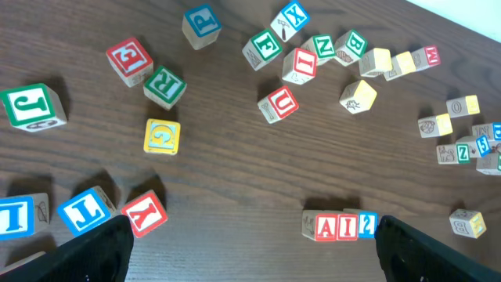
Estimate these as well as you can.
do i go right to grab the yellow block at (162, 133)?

no

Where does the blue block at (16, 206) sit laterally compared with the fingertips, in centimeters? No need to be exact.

left by 18

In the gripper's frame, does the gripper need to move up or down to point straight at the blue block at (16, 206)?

down

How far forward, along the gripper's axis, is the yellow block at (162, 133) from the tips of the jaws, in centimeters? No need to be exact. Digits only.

14

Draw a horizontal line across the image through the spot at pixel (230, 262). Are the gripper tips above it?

yes

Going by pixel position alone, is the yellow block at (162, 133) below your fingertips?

no

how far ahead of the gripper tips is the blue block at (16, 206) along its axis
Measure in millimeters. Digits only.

80

